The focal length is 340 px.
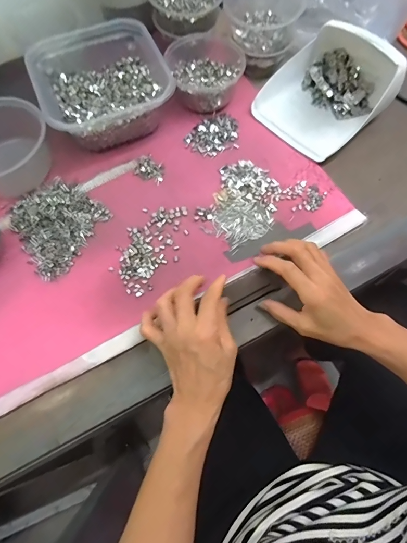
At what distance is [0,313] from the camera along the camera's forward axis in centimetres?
40.1

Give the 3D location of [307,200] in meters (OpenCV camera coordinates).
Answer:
(0.141, -0.096, 0.455)

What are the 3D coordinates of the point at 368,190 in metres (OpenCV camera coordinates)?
(0.232, -0.113, 0.472)

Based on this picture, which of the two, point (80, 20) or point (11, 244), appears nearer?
point (11, 244)

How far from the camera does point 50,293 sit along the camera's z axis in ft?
1.35

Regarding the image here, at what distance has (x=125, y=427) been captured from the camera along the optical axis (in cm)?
101.2

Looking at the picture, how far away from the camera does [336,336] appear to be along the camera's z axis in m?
0.37

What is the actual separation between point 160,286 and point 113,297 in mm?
58

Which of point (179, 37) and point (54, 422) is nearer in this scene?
point (54, 422)

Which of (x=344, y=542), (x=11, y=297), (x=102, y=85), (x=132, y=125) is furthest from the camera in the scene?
(x=102, y=85)

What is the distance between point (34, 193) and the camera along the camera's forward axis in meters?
0.46

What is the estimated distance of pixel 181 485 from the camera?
309mm

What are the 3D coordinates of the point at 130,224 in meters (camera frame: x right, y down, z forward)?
(-0.097, -0.062, 0.446)

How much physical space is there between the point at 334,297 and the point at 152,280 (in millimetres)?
212

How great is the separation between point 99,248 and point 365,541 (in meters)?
0.39

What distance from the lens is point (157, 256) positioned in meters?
0.43

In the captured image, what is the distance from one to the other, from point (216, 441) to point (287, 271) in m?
0.31

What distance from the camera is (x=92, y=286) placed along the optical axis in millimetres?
415

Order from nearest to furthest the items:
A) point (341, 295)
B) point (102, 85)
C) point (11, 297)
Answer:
point (341, 295) → point (11, 297) → point (102, 85)

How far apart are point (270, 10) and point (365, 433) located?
27.26 inches

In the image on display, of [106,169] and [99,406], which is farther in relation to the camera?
[106,169]

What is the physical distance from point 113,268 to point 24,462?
0.748 ft

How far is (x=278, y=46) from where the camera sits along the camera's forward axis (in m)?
0.52
